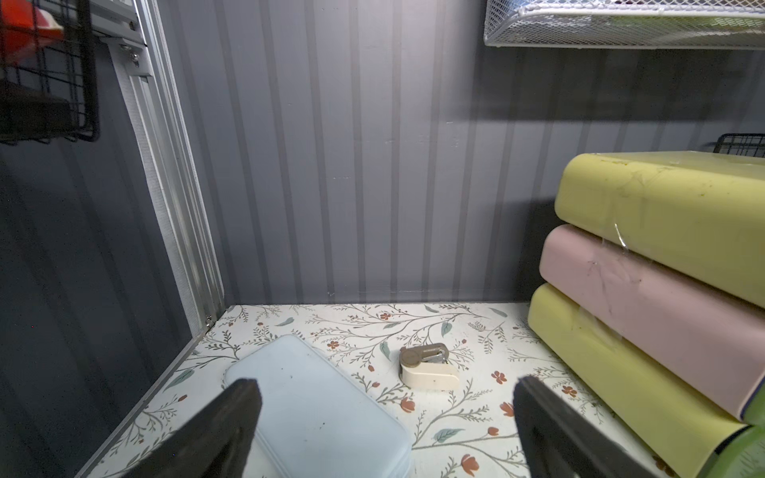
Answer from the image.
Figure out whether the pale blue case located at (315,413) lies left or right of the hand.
Looks like left.

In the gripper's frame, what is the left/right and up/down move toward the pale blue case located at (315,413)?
You'd move 6.2 cm left and 15.9 cm down.

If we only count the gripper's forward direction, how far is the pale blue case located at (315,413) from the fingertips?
About 9.0 cm, forward only.

